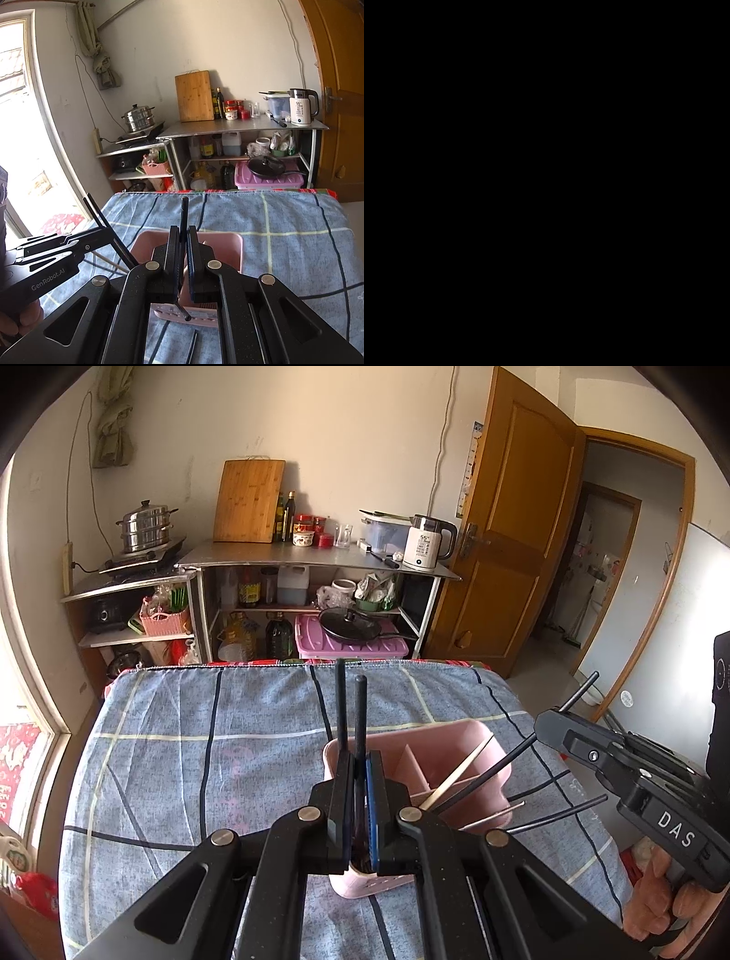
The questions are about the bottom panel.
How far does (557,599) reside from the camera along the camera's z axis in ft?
8.600

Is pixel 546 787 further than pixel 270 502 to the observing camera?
No

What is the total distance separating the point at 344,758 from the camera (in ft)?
0.374

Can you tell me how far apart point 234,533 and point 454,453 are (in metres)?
1.270

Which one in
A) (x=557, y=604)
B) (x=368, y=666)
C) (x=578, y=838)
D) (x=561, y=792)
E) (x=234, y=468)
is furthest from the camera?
(x=557, y=604)

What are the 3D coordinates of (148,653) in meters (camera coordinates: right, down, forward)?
(-1.137, -0.170, 1.183)

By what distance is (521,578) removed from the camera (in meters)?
1.358

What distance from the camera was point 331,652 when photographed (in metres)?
1.238

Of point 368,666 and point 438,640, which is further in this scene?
point 438,640

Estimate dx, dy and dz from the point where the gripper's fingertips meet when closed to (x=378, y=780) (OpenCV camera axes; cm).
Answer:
(0.6, -0.1, -3.4)

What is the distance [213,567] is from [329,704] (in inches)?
42.79

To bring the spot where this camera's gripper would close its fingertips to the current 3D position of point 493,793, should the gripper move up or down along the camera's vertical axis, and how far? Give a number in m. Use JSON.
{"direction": "down", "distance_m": 0.062}

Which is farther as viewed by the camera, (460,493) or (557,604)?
(557,604)

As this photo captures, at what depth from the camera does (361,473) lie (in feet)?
3.731

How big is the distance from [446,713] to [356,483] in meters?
1.307

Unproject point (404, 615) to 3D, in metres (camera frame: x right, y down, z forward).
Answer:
(0.232, -0.390, 1.498)

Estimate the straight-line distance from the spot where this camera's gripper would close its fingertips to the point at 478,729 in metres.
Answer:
0.151

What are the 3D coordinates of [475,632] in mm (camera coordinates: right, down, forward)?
(670, -314, 1543)

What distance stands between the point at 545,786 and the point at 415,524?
1068 mm

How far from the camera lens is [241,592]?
1254 millimetres

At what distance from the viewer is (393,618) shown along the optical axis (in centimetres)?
156.2

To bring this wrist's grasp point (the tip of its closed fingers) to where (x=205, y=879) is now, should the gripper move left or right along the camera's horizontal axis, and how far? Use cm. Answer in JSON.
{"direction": "left", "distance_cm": 3.8}

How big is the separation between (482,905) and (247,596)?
57.44 inches

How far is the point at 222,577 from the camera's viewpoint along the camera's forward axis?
116.7 centimetres

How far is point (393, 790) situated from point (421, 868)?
3.3cm

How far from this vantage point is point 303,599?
1374 mm

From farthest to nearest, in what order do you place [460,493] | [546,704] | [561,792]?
[546,704], [460,493], [561,792]
